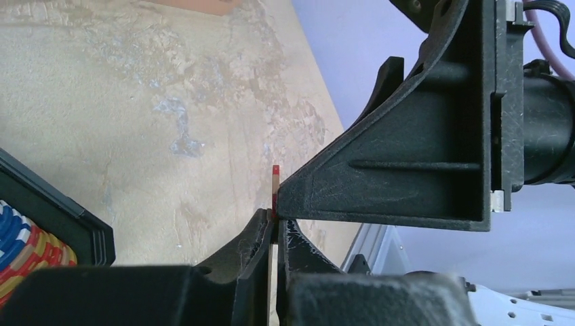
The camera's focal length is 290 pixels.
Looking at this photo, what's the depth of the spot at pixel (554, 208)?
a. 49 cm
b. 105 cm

a. 49 cm

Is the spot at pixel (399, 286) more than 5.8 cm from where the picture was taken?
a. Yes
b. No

b. No

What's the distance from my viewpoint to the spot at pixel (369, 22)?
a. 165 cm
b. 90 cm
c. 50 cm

c. 50 cm

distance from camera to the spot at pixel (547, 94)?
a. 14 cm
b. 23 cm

a. 14 cm

